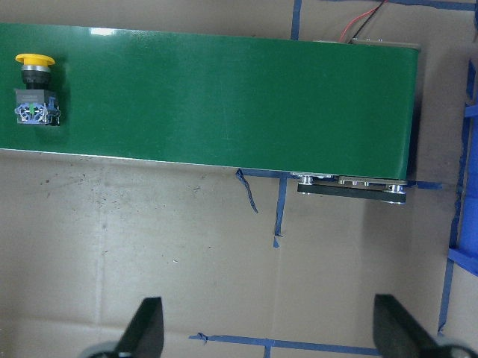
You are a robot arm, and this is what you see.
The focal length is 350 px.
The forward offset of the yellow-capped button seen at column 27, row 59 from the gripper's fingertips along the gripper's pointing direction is 10 in.
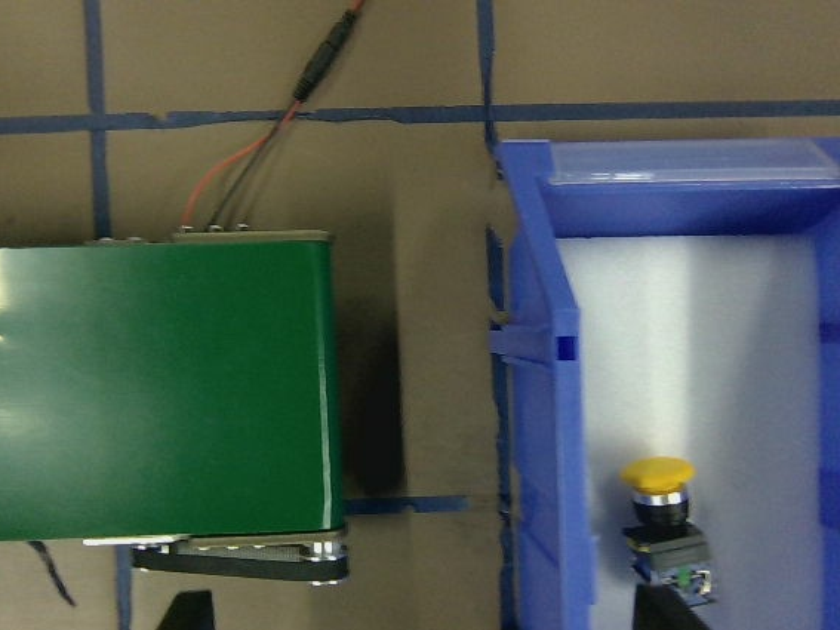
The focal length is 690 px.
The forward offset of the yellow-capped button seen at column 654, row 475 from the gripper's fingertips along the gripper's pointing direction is 9 in.
